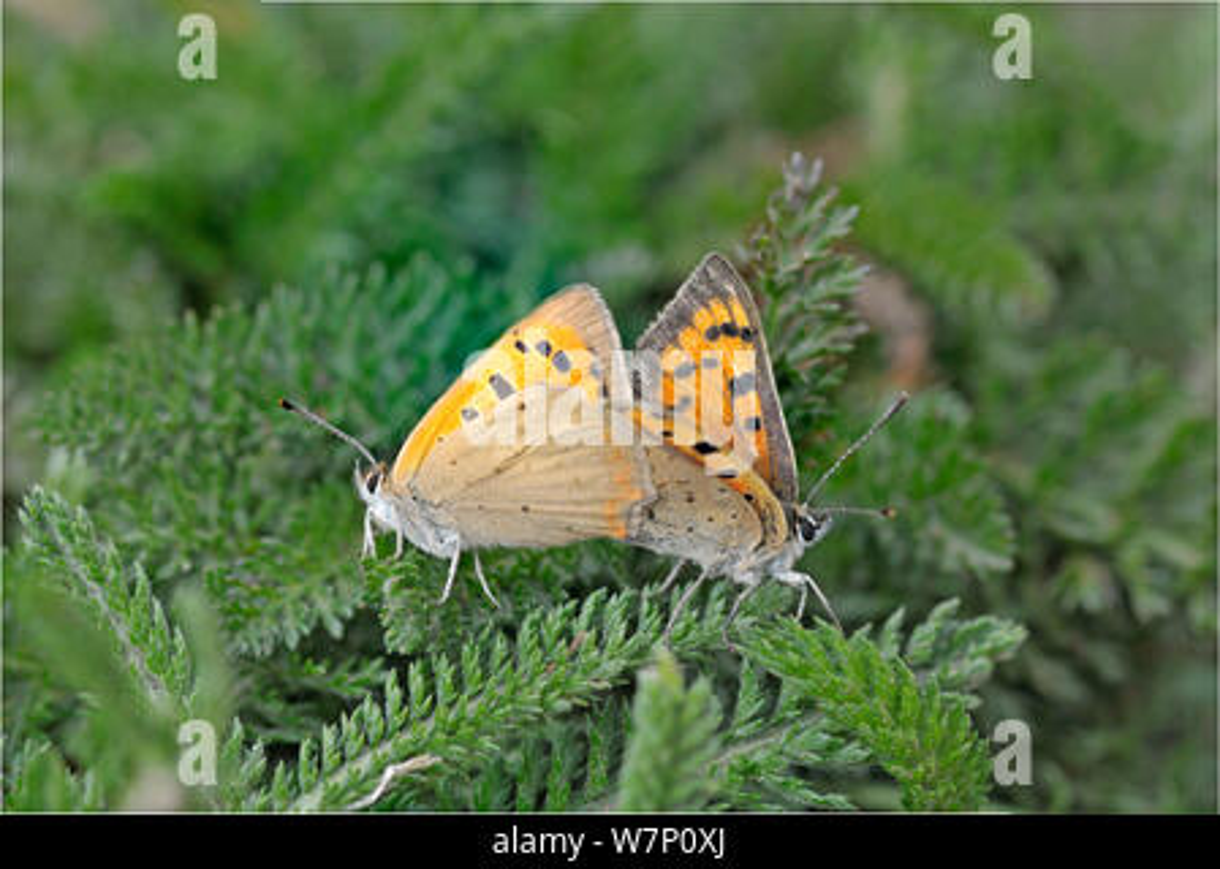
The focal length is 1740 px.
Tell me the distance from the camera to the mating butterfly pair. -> About 3.6 in.
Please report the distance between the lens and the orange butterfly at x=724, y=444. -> 3.6 in or so.
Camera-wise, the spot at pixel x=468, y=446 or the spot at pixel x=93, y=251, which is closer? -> Should be the spot at pixel x=468, y=446.
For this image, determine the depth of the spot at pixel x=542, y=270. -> Estimated at 4.7 in.
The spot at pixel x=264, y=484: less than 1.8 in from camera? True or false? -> False.
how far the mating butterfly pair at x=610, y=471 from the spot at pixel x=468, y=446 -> About 0.3 in, straight-line.
